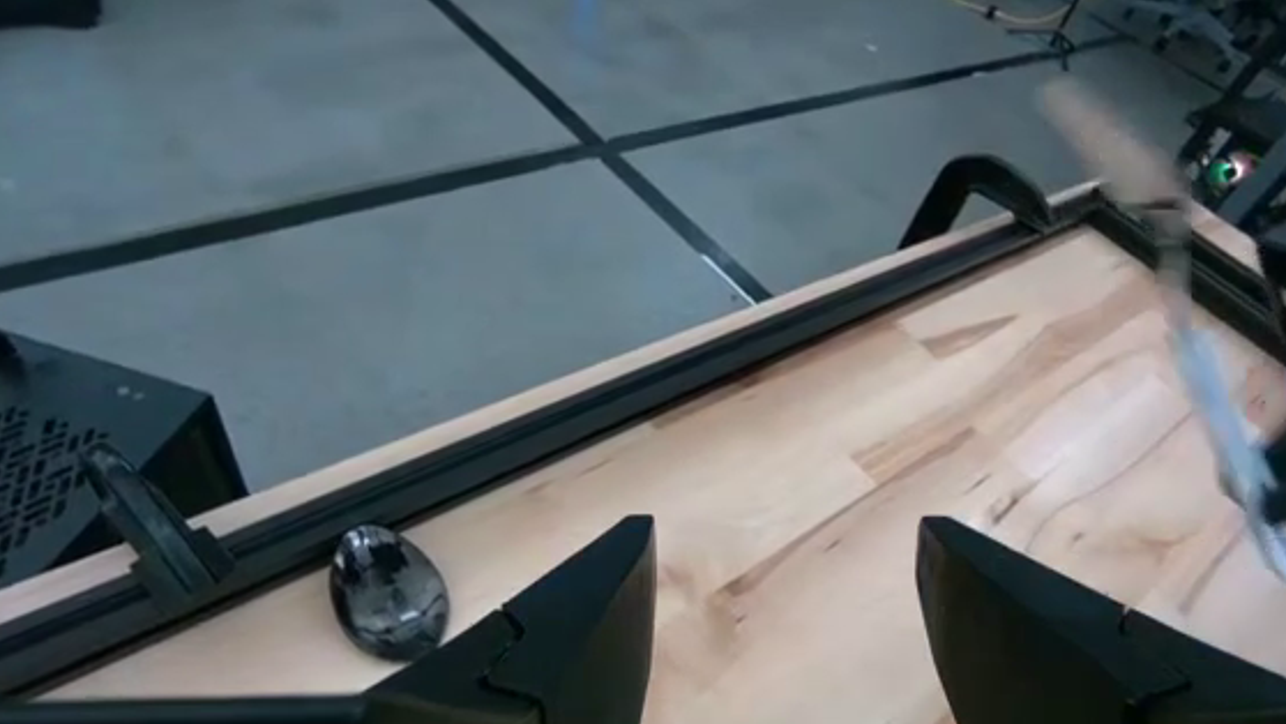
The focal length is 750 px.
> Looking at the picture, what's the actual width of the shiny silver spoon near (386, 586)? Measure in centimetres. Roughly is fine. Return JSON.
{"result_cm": 4}
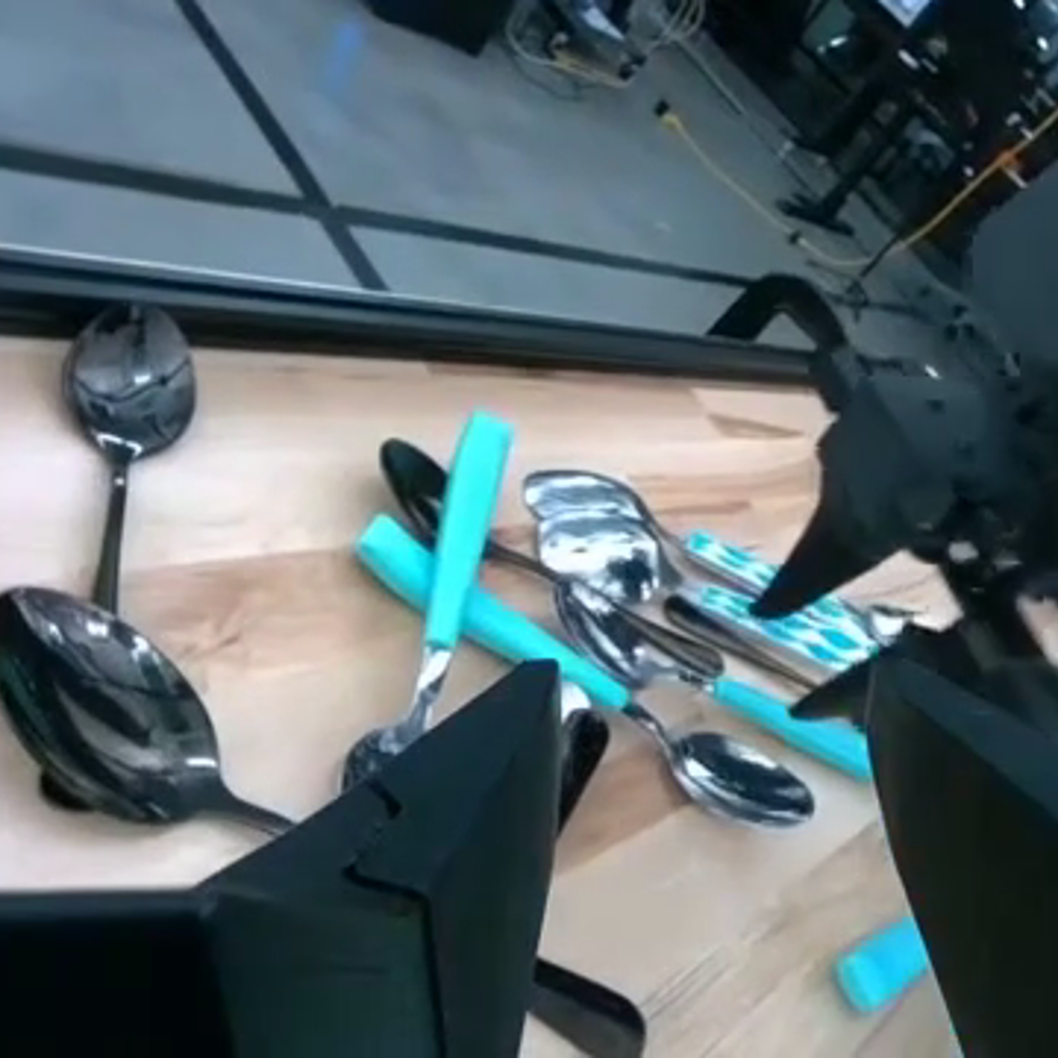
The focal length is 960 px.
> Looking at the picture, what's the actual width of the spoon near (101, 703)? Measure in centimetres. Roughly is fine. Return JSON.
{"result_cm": 4}
